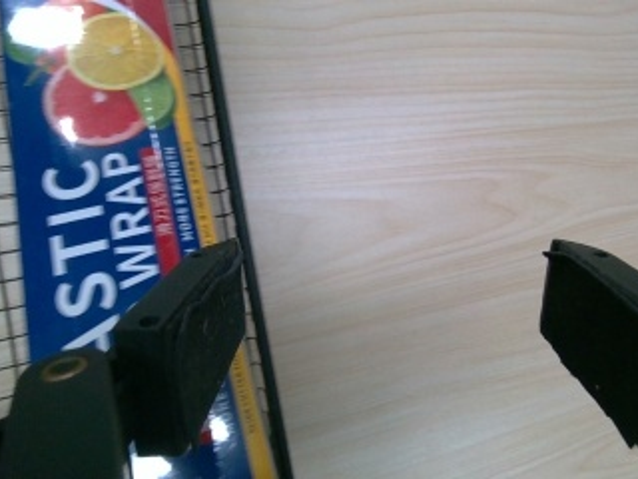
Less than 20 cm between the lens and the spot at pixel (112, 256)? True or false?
True.
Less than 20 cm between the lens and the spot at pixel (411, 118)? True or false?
False.
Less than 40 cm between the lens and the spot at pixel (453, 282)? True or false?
True.
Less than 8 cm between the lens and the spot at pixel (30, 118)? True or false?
False.
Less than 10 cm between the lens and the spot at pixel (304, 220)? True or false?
False.
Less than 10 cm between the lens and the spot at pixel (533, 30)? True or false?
False.
